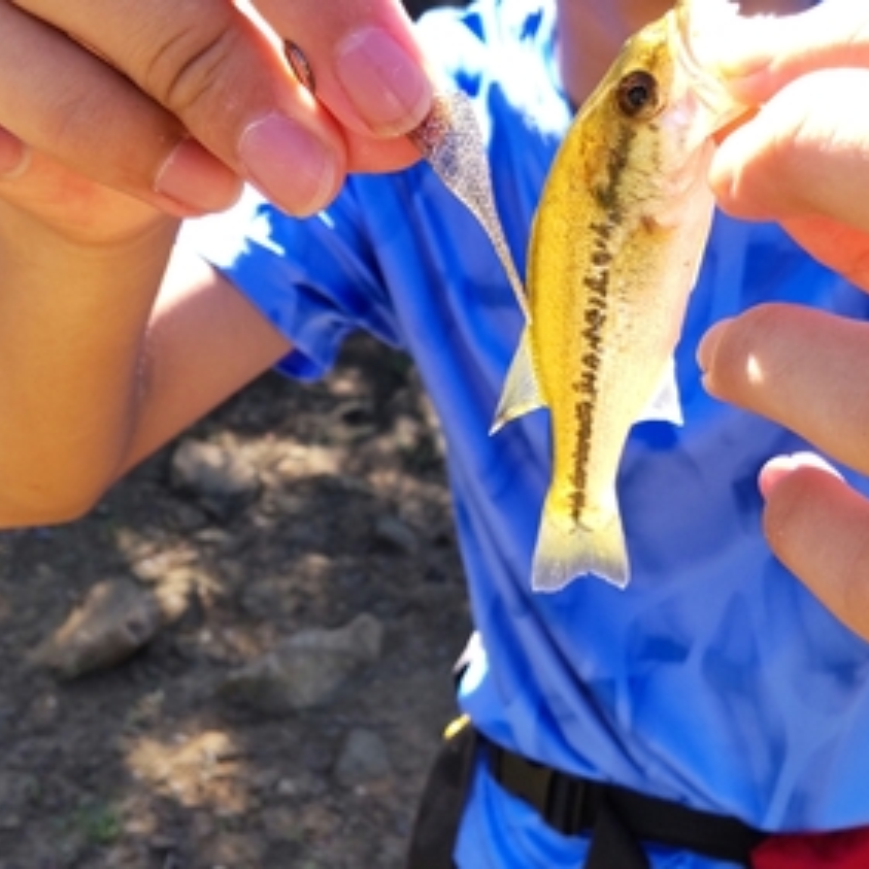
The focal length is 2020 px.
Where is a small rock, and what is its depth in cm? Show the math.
Pixel: (307, 666)
Opposite edges: (233, 697), (381, 632)
Apparent size = sqrt((381 - 233)^2 + (697 - 632)^2) = 162 px
Physical size: about 18.0 cm
Distance = focal length * physical size / apparent size = 2020 * 18.0 / 162 = 224.4 cm
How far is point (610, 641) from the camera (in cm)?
125.2
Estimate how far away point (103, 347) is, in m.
1.18
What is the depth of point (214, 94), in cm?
92.8
